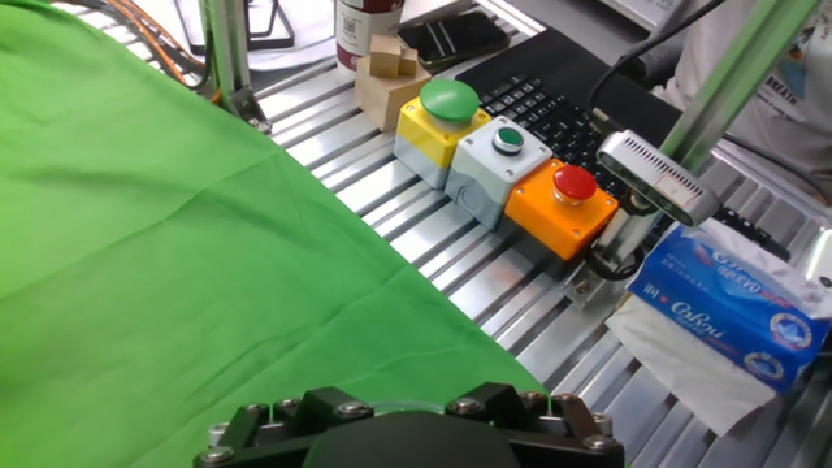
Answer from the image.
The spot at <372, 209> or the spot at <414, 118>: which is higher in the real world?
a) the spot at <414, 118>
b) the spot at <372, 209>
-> a) the spot at <414, 118>
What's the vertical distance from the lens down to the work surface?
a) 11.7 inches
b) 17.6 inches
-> b) 17.6 inches
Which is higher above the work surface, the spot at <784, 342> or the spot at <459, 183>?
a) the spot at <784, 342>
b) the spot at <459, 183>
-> a) the spot at <784, 342>
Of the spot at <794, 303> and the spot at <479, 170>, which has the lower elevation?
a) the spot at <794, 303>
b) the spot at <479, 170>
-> b) the spot at <479, 170>
